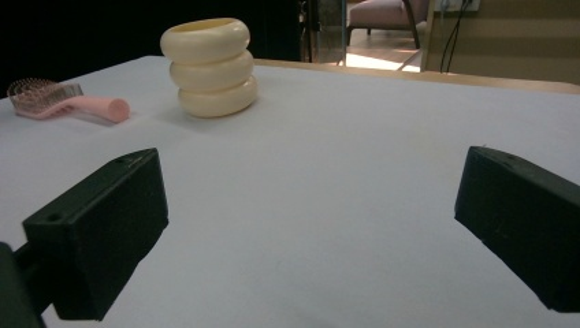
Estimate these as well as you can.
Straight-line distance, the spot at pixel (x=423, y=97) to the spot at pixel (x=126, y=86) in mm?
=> 478
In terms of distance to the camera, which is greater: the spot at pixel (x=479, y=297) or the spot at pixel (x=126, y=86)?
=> spot at pixel (x=126, y=86)
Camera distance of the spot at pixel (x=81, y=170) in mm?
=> 292
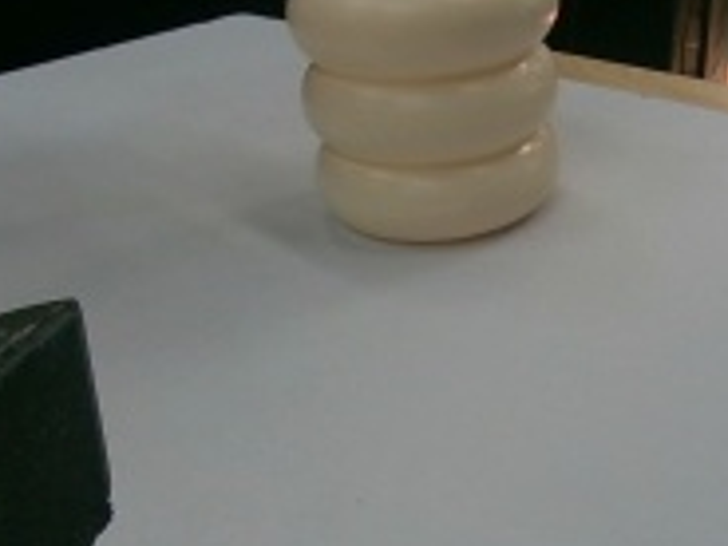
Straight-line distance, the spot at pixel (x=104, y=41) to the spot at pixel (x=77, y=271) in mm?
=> 705
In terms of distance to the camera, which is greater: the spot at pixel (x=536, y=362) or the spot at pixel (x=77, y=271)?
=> spot at pixel (x=77, y=271)
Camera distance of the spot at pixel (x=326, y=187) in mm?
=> 360
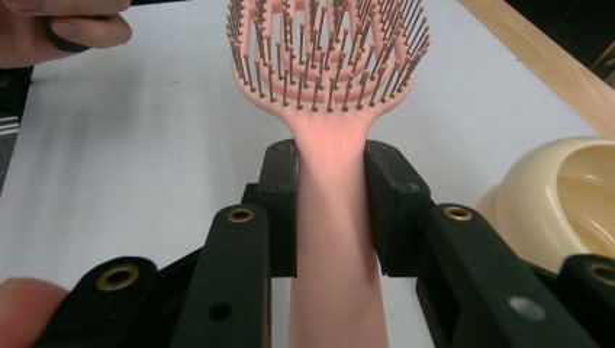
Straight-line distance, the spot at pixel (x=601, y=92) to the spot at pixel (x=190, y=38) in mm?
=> 457
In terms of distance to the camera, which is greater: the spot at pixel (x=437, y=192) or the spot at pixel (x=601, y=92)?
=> spot at pixel (x=601, y=92)
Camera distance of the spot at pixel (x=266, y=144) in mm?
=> 266
